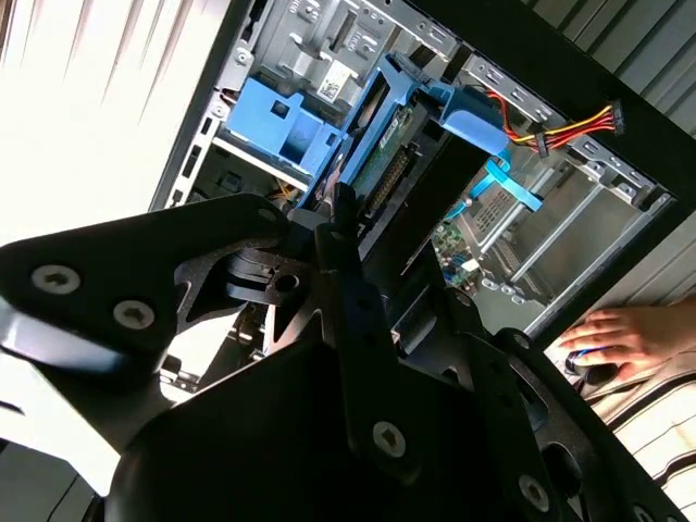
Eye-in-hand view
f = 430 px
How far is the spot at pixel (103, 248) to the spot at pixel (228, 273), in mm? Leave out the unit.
33
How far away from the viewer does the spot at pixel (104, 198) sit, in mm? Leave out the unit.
501
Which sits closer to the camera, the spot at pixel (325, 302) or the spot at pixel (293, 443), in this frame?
spot at pixel (293, 443)
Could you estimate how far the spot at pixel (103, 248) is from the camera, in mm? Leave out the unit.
77
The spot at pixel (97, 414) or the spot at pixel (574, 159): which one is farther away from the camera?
spot at pixel (574, 159)
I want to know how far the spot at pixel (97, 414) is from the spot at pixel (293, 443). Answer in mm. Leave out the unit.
29
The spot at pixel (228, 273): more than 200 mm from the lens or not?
No.
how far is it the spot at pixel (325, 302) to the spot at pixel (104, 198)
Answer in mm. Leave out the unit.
502
